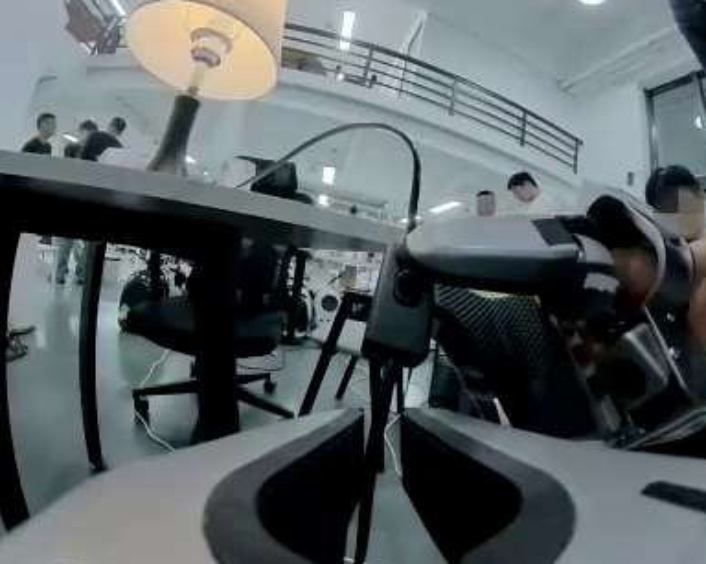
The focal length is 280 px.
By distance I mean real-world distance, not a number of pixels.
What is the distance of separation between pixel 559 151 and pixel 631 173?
1.176 meters

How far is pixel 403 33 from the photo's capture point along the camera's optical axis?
3.274 m

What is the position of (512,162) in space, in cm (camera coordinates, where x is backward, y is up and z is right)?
(-336.2, 169.8, 221.8)

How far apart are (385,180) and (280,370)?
308.7cm

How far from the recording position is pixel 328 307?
2704 millimetres

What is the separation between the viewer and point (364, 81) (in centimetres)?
308.8

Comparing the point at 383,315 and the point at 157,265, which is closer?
the point at 383,315

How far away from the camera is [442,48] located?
3.189 meters

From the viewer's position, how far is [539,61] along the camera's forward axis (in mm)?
3318

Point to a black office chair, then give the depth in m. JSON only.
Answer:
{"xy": [170, 320], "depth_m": 0.767}

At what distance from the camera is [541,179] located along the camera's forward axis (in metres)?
3.524

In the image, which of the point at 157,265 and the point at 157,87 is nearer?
the point at 157,265

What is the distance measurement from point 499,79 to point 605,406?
5000 mm

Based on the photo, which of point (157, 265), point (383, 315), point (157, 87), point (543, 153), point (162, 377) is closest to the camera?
point (383, 315)

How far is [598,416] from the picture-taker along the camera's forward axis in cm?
10.3

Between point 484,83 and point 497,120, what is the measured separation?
2.147ft

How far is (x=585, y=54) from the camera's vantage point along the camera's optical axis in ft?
9.398

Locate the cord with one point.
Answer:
(366, 478)

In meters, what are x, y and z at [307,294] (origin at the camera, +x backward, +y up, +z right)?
(-2.385, -0.111, -0.388)

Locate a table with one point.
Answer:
(13,166)

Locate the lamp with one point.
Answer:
(214, 21)
